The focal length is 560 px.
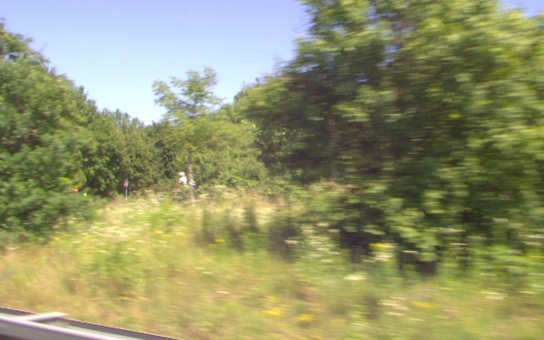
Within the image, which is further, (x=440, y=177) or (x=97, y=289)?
(x=97, y=289)

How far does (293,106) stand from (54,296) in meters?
4.00

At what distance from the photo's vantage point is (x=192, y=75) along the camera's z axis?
62.0 feet

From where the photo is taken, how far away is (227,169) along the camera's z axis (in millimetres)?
31334

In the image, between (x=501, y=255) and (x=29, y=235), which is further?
(x=29, y=235)

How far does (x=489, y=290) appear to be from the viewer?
18.5 ft

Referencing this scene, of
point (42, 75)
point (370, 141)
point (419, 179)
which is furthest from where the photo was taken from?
point (42, 75)

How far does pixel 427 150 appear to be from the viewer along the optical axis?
805 centimetres

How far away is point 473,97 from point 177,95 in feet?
47.3

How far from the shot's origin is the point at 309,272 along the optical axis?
6.38 meters

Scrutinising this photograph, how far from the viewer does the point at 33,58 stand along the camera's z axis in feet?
38.5

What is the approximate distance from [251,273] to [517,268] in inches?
125

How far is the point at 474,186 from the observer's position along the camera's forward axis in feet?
21.1

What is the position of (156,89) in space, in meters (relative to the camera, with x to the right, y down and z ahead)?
(-4.00, -2.67, 19.63)

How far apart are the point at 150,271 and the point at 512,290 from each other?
460 cm

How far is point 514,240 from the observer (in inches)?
249

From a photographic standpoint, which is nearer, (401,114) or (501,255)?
(501,255)

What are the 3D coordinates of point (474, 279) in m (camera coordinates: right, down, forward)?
(2.23, 1.16, 6.05)

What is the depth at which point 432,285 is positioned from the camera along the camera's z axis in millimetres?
6212

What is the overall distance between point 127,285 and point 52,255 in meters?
2.42

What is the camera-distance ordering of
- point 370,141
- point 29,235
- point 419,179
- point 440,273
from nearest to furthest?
point 440,273
point 419,179
point 370,141
point 29,235

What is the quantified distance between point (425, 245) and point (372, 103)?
182 cm

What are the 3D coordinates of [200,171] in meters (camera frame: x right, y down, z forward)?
(-4.02, 0.09, 31.74)
